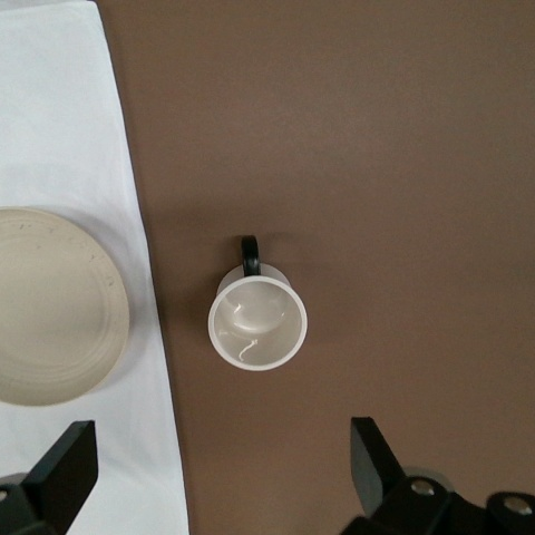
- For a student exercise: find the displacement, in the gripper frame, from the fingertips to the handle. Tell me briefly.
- That's 1.2 cm right, 4.4 cm up and 27.6 cm forward.
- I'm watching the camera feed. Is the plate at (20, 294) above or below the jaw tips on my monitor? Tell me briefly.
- In the image, the plate at (20, 294) is above the jaw tips.
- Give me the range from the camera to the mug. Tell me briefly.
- Close to 48.6 cm.
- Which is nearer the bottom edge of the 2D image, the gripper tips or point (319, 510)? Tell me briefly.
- Point (319, 510) is nearer the bottom of the 2D image than the gripper tips.
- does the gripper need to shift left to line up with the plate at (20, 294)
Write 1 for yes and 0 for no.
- 1
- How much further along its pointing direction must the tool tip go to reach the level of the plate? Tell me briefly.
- 31.9 cm.
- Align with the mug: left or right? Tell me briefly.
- Right for the mug.
